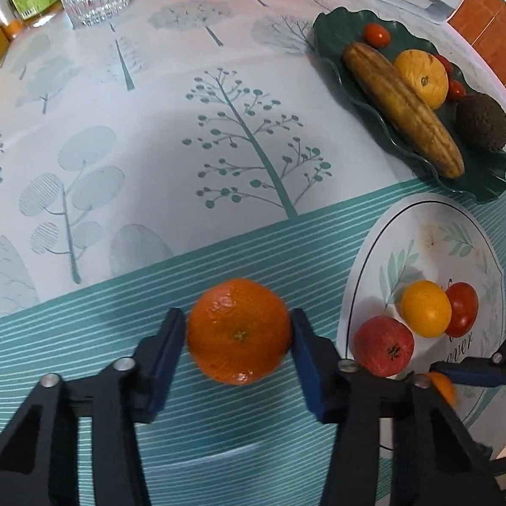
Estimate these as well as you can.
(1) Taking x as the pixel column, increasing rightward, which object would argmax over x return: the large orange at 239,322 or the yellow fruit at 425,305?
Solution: the yellow fruit
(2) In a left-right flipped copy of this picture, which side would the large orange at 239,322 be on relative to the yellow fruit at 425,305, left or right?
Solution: right
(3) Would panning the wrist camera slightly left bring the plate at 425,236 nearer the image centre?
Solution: no
